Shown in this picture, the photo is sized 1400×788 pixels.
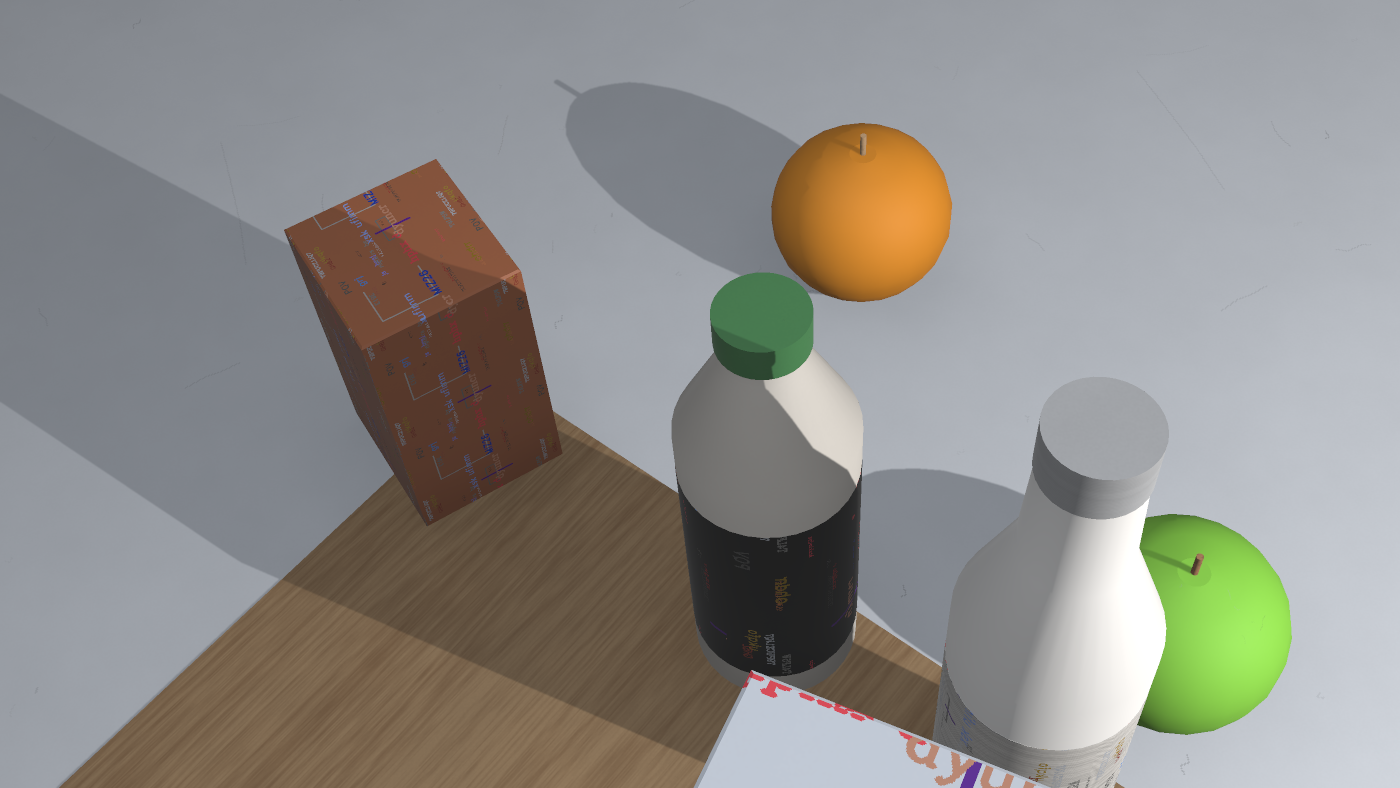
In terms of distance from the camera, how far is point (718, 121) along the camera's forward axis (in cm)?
77.8

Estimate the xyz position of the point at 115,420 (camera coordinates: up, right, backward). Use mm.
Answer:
(-11, -252, -692)

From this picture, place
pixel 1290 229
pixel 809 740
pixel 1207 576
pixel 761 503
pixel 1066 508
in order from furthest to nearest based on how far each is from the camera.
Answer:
pixel 1290 229 → pixel 1207 576 → pixel 761 503 → pixel 1066 508 → pixel 809 740

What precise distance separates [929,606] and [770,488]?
0.498 feet

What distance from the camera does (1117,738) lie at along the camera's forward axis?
1.513 ft

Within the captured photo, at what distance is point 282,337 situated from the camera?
714 mm

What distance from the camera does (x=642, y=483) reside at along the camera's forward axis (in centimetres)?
65.5

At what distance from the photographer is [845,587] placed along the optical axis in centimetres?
55.7

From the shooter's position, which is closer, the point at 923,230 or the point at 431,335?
the point at 431,335

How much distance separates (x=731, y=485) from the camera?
0.491 meters

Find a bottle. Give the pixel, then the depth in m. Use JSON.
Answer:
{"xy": [1063, 600], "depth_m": 0.415}

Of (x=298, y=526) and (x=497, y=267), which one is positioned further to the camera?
(x=298, y=526)

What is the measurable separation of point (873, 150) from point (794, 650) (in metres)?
0.216

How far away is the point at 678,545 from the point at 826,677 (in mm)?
82

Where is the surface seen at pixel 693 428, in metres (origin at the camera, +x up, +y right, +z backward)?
(-0.011, -0.002, -0.495)

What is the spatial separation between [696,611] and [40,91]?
0.472 metres

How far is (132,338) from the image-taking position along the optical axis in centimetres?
71.9

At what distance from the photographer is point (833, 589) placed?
0.549 metres
